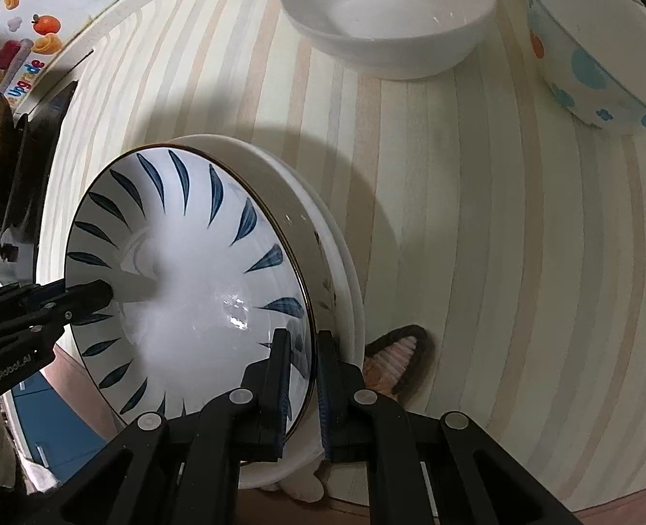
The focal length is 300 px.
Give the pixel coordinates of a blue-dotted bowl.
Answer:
(602, 59)

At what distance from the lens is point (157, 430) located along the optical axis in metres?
0.058

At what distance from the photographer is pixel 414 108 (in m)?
0.144

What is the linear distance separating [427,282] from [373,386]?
0.199 ft

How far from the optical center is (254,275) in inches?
5.63

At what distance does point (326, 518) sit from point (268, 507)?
4.6 cm

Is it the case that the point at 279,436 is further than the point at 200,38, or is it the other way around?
the point at 200,38

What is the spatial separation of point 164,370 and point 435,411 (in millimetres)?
161

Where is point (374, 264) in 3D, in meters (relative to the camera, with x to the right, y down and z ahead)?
(0.026, 0.001, 0.151)

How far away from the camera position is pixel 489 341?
0.133m

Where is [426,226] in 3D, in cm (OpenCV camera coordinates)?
(5.2, -1.8, 14.4)

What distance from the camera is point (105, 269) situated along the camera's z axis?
0.522 ft

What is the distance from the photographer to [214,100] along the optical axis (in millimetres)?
185

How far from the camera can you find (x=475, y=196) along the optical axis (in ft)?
0.445

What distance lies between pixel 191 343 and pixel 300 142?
134 mm

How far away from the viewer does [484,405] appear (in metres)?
0.132

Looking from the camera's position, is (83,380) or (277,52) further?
(83,380)

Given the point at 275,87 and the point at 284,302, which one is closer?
the point at 284,302

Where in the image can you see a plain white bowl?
[389,6]

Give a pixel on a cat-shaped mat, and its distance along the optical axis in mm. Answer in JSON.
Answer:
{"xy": [399, 353], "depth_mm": 146}
